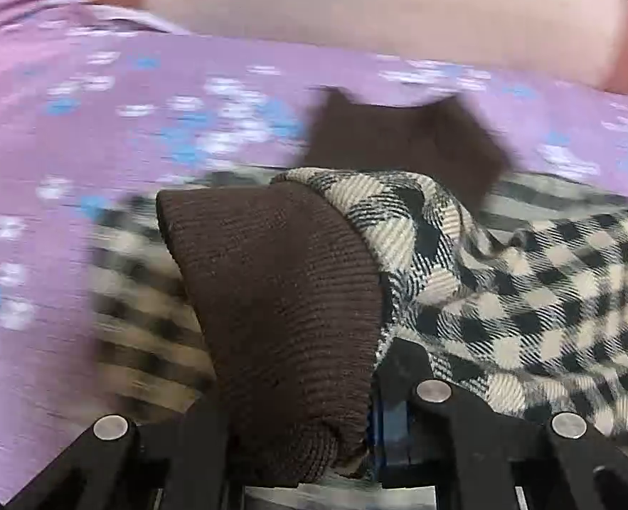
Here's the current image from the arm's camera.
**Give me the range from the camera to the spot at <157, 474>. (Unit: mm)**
Approx. 71 mm.

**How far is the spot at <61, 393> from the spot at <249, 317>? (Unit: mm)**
Approx. 186 mm.

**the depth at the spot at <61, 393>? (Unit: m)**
Approx. 0.208 m.

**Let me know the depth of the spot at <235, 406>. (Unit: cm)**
Approx. 8.1 cm.

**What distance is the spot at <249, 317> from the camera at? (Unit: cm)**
Approx. 9.1 cm.

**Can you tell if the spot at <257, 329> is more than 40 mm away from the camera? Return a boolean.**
True

